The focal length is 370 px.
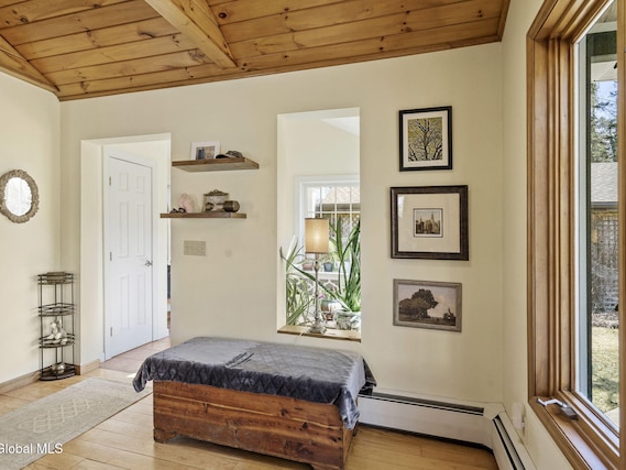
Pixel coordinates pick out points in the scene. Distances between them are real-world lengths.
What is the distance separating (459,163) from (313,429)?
180 cm

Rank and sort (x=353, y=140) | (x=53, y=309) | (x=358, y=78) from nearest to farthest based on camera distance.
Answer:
(x=358, y=78) → (x=53, y=309) → (x=353, y=140)

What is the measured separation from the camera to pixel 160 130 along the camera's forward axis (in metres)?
3.05

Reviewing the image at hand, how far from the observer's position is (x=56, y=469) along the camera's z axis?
200cm

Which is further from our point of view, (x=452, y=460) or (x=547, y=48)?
(x=452, y=460)

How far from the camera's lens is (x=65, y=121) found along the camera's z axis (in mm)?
3351

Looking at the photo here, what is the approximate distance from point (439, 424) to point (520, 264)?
118 centimetres

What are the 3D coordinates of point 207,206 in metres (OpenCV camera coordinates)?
(-0.82, -0.22, 2.86)

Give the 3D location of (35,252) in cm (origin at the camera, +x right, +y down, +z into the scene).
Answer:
(-240, 15, 316)

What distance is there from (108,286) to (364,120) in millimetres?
2981

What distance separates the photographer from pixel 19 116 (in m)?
3.01

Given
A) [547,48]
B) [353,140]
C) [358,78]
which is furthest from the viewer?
[353,140]

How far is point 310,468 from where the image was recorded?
2.07 m

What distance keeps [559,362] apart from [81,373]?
363cm

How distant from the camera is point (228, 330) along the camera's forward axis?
2867mm

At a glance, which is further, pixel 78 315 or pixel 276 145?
pixel 78 315

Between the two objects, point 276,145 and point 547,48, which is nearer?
point 547,48

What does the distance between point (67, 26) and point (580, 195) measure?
3301 millimetres

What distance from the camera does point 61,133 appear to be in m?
3.37

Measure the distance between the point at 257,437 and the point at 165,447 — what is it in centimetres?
61

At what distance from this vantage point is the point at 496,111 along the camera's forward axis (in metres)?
2.32

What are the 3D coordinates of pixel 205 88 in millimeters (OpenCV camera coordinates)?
(-855, -1159, 2928)

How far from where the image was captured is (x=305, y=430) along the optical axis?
2.03 metres
